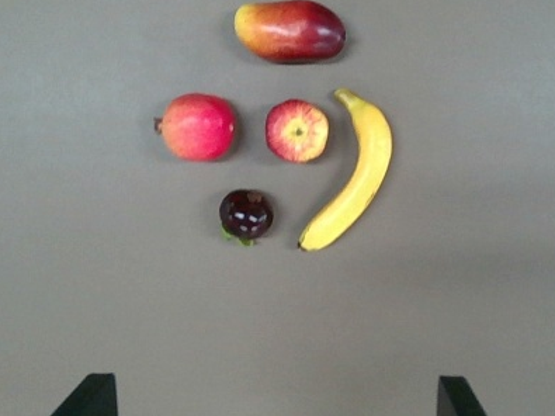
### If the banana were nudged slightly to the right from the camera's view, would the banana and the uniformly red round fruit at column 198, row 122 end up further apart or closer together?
further apart

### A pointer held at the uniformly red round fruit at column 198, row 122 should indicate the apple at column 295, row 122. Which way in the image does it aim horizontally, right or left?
right

